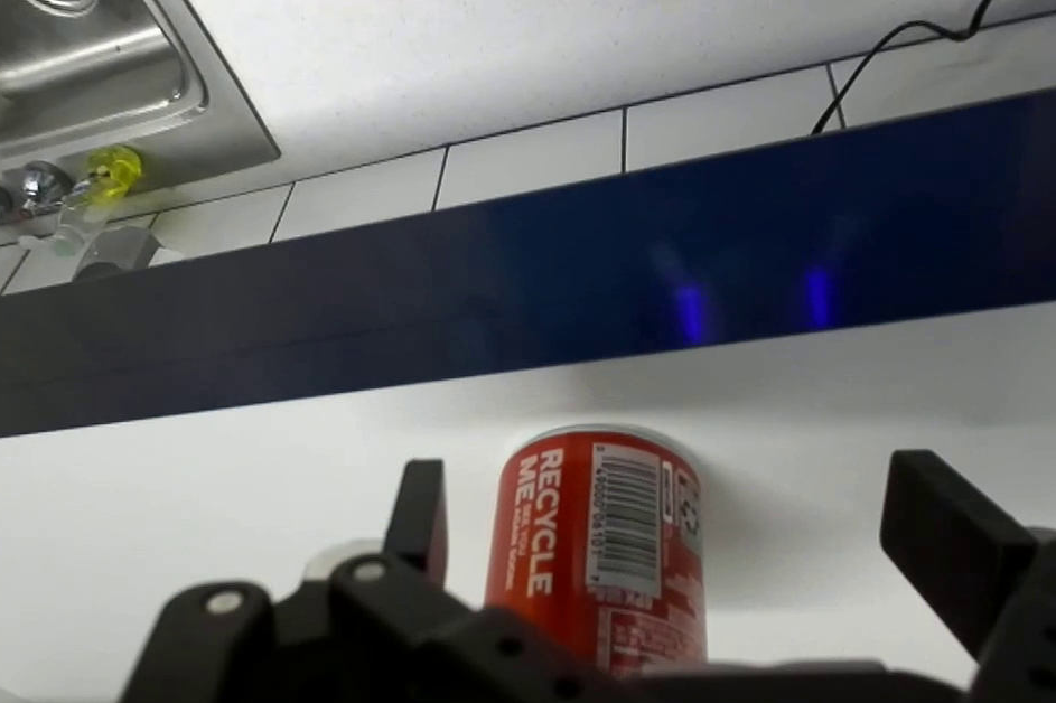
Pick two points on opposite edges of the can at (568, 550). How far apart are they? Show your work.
True span ~ 5.5 cm
Opposite edges: (491, 550), (702, 550)
Span in the image = 702 - 491 = 211 px
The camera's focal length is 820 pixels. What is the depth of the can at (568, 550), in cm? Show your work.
Distance = focal length * true span / span in the image = 820 * 5.5 / 211 = 21.4 cm
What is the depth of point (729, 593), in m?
0.280
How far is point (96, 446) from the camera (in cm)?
24.9
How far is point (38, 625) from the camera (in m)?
0.379
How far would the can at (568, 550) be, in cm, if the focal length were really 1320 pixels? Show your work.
Distance = focal length * true span / span in the image = 1320 * 5.5 / 211 = 34.4 cm
